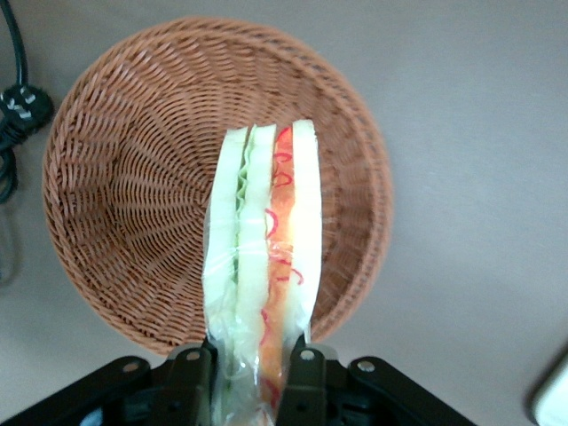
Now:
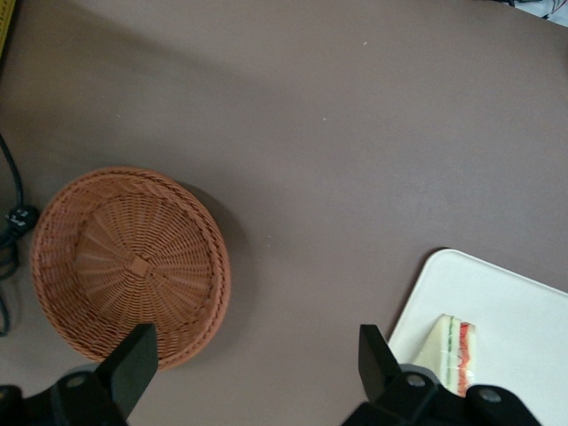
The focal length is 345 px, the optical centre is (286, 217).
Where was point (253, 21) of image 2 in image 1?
out of view
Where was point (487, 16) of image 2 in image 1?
out of view
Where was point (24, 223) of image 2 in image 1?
[29, 114]
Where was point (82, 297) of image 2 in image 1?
[120, 245]
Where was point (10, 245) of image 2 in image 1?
[3, 152]
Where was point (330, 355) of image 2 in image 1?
[488, 355]
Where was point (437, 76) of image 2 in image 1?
out of view
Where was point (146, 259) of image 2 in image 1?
hidden
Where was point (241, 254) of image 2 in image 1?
hidden
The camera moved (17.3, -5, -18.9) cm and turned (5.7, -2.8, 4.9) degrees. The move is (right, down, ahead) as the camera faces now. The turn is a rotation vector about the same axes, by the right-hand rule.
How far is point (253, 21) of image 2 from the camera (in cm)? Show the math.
Match in image 1: out of view, so can't triangulate
Depth ≈ 47.1 cm
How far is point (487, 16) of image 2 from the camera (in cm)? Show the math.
Match in image 1: out of view, so can't triangulate
Depth ≈ 44.3 cm
